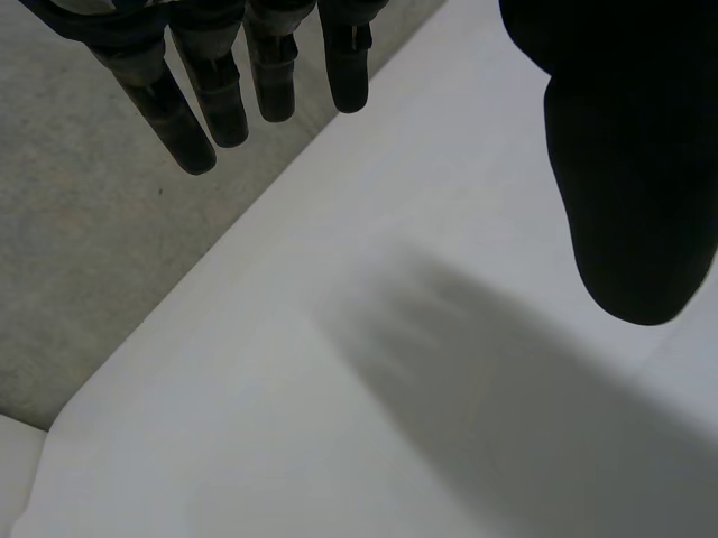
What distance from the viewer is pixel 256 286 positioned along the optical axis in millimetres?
461

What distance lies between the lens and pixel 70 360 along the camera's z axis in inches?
23.27

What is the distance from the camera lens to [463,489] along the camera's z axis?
0.679 feet

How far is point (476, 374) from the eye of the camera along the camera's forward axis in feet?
0.78

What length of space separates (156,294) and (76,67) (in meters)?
0.29

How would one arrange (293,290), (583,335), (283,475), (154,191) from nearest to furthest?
(583,335), (283,475), (293,290), (154,191)

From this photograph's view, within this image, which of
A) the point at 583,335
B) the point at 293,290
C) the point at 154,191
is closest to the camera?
the point at 583,335

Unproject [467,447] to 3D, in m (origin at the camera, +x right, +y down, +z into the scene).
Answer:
(0.053, 0.087, 0.218)

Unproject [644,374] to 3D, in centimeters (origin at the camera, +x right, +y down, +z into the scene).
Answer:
(12.4, 4.5, 19.0)

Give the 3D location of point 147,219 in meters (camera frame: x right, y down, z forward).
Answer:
(-0.276, -0.070, 0.569)

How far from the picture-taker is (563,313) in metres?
0.23

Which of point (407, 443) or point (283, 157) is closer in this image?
point (407, 443)

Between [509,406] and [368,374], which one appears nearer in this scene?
[509,406]

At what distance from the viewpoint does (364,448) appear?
10.03 inches

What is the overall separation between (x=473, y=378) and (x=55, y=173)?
51.7 cm

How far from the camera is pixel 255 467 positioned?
0.30 m

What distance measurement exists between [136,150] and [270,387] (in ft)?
1.19

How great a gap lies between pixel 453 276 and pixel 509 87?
19.9 cm

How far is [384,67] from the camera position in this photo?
0.64 m

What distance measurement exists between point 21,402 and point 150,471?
34.1 cm

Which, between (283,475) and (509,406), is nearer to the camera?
(509,406)

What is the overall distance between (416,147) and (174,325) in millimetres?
353

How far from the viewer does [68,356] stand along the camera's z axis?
58.8cm
